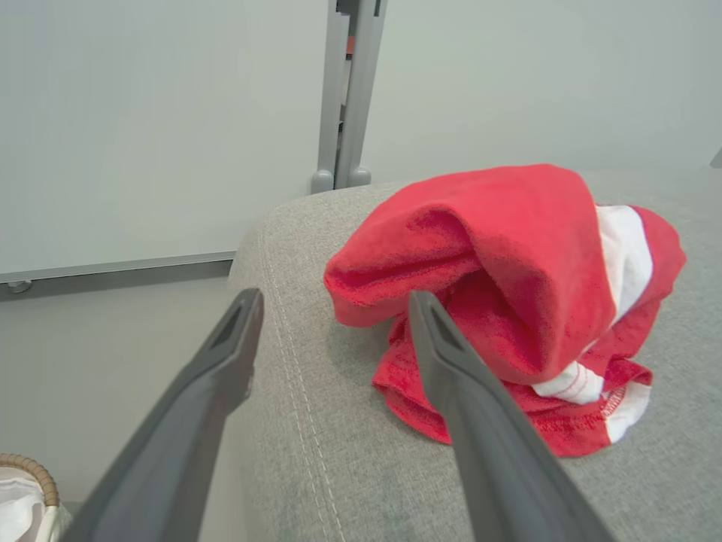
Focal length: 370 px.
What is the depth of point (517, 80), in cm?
61.4
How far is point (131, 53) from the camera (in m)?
0.458
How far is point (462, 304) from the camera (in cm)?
15.7
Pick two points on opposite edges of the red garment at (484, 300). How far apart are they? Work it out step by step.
Physical size ≈ 16.9 cm
Edges: (331, 260), (642, 342)
Size in the image = √((642 − 331)² + (342 − 260)²) = 322 px
